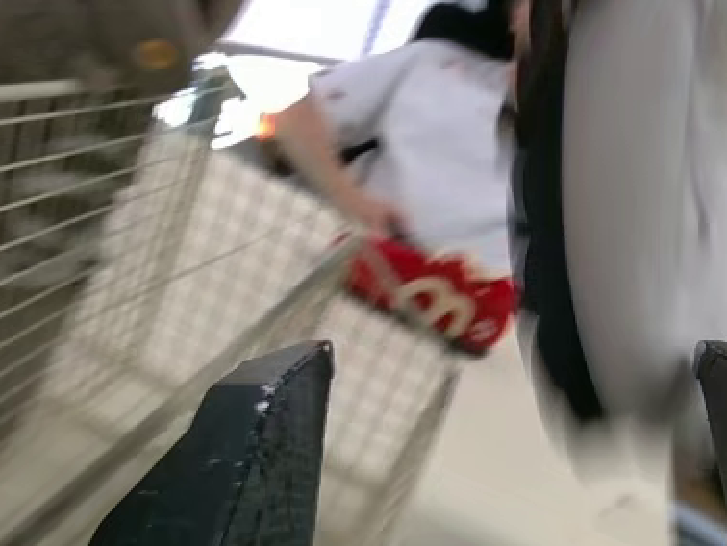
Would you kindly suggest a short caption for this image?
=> Blurry view of a red package by wire racks
The spot at pixel (75, 89) or the spot at pixel (435, 323), farther from camera?
=> the spot at pixel (435, 323)
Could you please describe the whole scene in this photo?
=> This is a tilted, motion-blurred view past dark gripper fingers toward a person in a white top, whose hand is by a bright red package with pale lettering. Pale wire mesh or racking fills the left side, and a large blurry white and black shape is on the right. Bright light comes in at the top.
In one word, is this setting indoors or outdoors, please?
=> Indoors
Guess how far the spot at pixel (285, 366) is from the lens. Round it.
=> ~9 cm
Please tell me the depth of the point at (406, 124) as seen from the camera. Round it.
=> ~118 cm
